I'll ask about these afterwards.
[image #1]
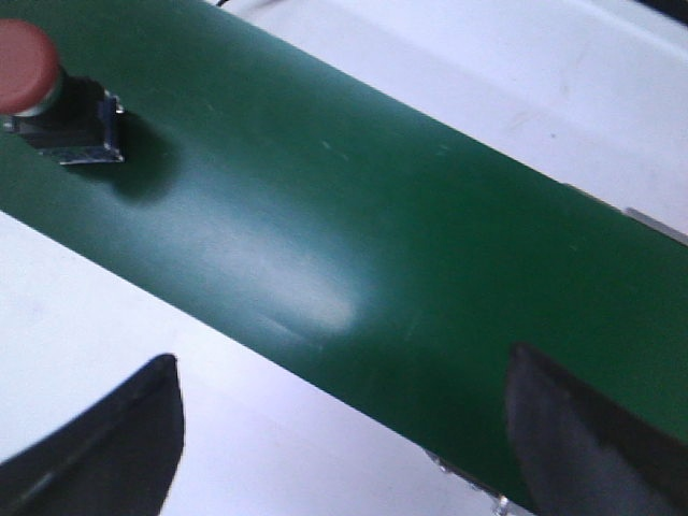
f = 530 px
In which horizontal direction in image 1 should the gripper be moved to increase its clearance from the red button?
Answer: Right.
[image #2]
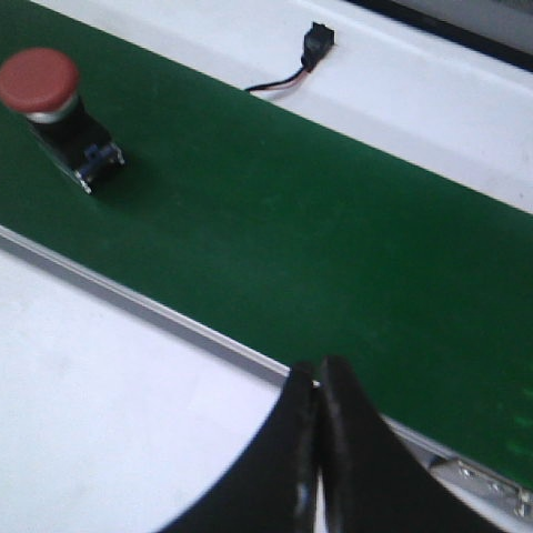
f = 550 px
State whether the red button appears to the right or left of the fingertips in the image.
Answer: Left.
